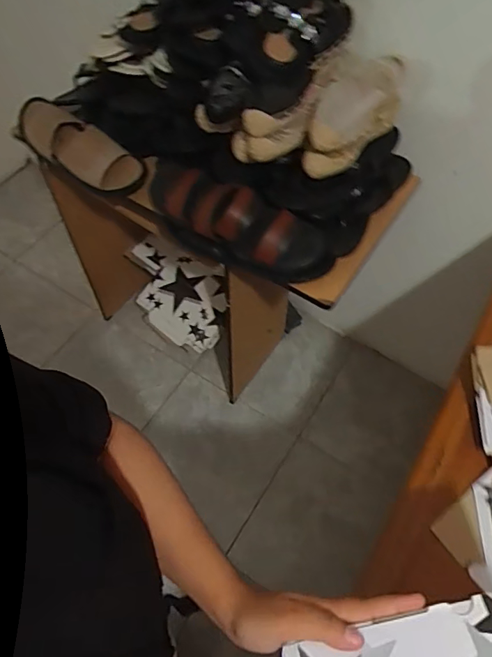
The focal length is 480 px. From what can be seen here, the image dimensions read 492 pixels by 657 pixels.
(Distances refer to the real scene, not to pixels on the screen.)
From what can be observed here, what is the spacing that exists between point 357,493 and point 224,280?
0.733 meters

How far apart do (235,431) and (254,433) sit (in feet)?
0.188

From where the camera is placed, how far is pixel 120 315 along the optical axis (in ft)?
5.539

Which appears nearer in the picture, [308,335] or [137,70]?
[137,70]

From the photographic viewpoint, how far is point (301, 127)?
81.2 cm

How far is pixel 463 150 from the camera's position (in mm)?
988

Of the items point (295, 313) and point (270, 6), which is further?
point (295, 313)

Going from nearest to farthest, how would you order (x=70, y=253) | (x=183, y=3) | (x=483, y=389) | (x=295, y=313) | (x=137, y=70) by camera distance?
(x=483, y=389)
(x=183, y=3)
(x=137, y=70)
(x=295, y=313)
(x=70, y=253)

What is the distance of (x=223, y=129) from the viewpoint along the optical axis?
2.984 ft

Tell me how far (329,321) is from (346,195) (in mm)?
824

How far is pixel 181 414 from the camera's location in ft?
5.098

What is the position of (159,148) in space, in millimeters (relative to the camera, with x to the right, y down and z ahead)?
(-181, -378, 1016)

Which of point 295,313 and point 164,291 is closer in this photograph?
point 164,291

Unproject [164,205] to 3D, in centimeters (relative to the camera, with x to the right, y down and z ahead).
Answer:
(-15.4, -23.2, 90.9)

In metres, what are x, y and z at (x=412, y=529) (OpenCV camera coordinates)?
(0.215, 0.259, 0.622)

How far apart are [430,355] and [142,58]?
1.269 metres

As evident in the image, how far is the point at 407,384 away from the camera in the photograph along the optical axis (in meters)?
1.675

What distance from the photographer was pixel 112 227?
150.6cm

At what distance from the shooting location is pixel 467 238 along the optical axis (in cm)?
112.8

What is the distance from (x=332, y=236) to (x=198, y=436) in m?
0.857

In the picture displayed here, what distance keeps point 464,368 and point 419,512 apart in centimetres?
23.0

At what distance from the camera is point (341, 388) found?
5.266 ft

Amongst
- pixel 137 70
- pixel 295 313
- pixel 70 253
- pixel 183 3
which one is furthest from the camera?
pixel 70 253
